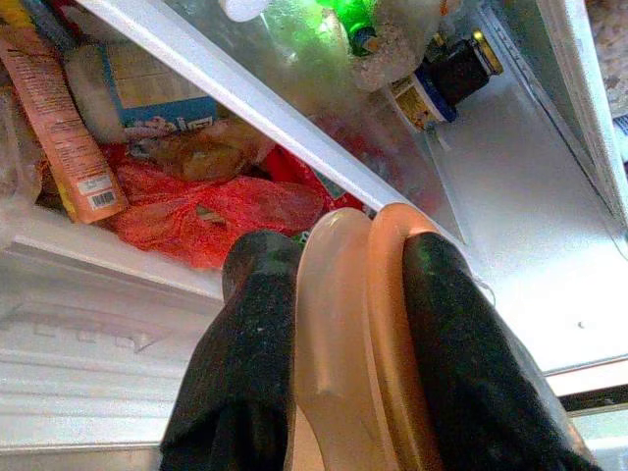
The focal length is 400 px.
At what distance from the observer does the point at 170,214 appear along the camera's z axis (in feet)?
1.19

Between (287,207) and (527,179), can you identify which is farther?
(527,179)

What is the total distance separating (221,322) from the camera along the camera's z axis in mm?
67

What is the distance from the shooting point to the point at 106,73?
313 millimetres

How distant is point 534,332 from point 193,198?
0.39 meters

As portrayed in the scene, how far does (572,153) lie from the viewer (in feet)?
1.51

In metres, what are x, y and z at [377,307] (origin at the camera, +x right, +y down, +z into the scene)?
(0.011, 0.013, 0.071)

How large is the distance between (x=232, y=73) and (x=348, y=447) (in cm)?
20.2

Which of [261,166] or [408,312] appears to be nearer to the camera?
[408,312]

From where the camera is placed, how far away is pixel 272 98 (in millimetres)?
244

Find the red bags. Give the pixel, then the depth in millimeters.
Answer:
[212, 210], 367 millimeters

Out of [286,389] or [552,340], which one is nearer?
[286,389]

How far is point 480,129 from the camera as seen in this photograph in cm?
53.4

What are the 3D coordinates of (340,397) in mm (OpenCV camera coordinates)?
(4, 28, 68)

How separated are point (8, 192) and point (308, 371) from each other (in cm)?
32.8

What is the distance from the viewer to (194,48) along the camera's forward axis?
19.9cm

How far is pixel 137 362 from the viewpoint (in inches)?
24.23

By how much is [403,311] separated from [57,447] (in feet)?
2.02
